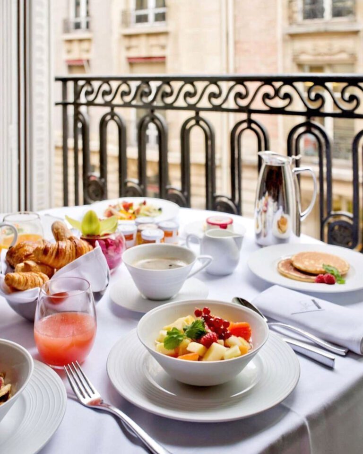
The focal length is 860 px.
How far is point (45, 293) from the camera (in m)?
1.046
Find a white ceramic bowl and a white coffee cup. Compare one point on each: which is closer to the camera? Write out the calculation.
White ceramic bowl: pixel (201, 368), depth: about 95.4 cm
White coffee cup: pixel (162, 276), depth: about 120.4 cm
Depths: 95.4 < 120.4
Answer: white ceramic bowl
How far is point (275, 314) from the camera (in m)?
1.188
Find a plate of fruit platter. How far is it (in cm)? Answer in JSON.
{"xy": [203, 362], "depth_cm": 94.7}
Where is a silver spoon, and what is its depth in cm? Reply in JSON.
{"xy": [295, 329], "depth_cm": 113.7}
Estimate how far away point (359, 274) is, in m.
1.366
